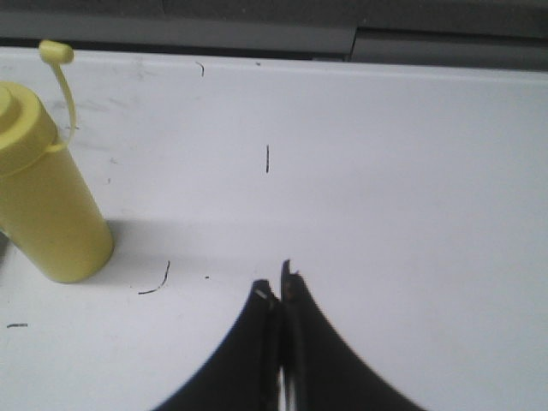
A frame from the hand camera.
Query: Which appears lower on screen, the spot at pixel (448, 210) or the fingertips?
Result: The fingertips
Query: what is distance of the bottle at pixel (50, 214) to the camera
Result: 274 millimeters
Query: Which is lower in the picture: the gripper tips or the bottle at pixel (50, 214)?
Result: The gripper tips
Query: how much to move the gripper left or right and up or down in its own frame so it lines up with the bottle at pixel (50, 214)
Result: Left 147 millimeters, then down 37 millimeters
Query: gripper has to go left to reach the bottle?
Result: Yes
